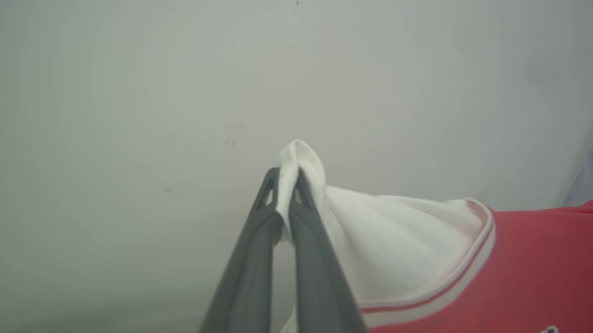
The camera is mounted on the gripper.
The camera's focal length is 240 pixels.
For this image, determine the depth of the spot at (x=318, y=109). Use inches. 17.7
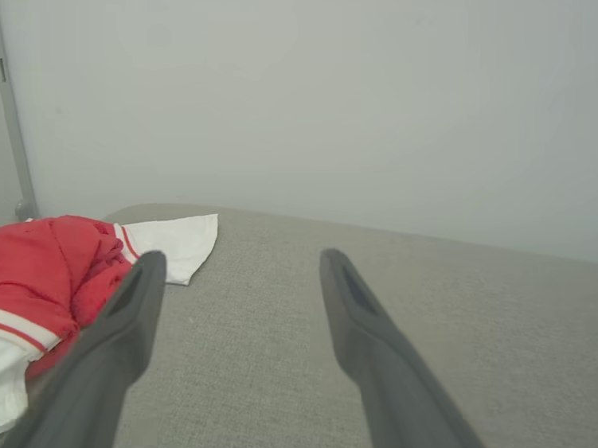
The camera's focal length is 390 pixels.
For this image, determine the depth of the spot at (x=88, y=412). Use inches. 2.4
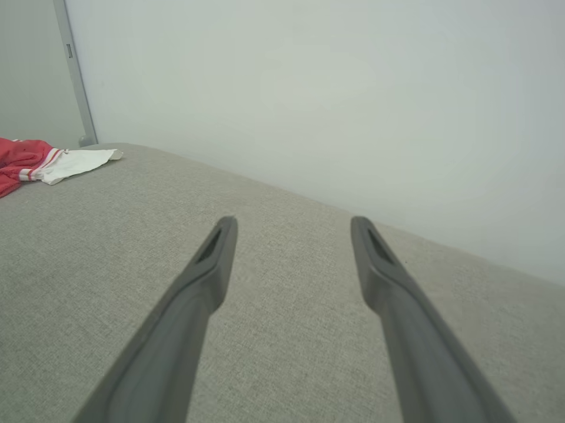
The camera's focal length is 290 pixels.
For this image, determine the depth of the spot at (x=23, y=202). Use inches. 15.4
